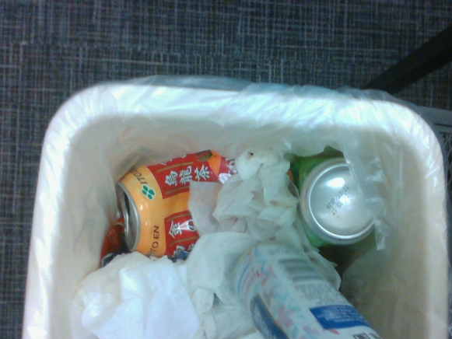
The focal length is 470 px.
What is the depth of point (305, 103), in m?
0.266
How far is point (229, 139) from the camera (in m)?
0.314
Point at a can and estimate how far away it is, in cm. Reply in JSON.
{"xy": [338, 218], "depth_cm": 30.9}
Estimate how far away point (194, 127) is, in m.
0.288
